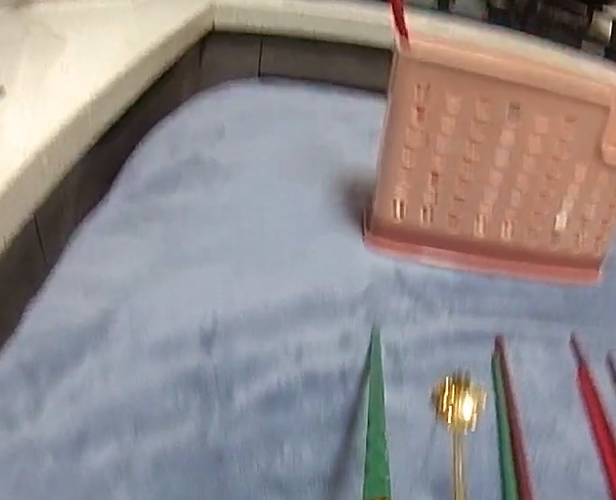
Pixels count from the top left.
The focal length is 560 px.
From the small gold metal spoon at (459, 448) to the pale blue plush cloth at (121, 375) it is 180 millimeters.
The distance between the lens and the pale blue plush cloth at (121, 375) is 280 millimeters.
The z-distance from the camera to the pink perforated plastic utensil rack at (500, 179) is 351 millimeters.
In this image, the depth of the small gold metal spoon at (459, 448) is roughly 261 millimeters.
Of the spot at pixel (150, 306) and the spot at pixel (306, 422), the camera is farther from the spot at pixel (150, 306).
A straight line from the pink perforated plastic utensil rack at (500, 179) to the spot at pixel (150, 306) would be 233 millimeters long.
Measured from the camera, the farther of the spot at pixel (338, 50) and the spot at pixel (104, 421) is the spot at pixel (338, 50).
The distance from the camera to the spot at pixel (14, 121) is 425 millimeters.
